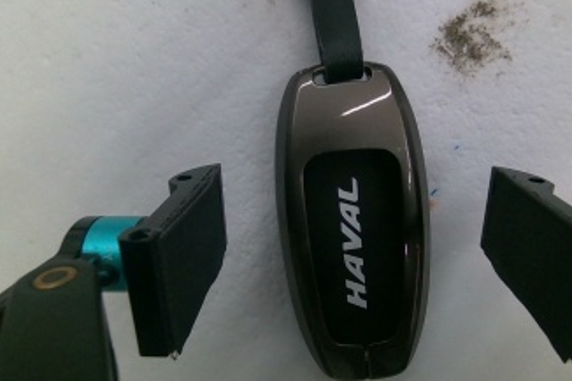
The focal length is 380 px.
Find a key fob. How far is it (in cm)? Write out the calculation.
Location: (351, 201)
Endpoints: (281, 227), (426, 217)
Size in pixels = sqrt((426 - 281)^2 + (227 - 217)^2) = 145 px
Real size: about 3.6 cm
Depth = focal length * real size / size in pixels = 380 * 3.6 / 145 = 9.4 cm
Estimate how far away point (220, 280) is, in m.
0.121
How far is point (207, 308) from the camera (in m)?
0.122
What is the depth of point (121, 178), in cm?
11.8
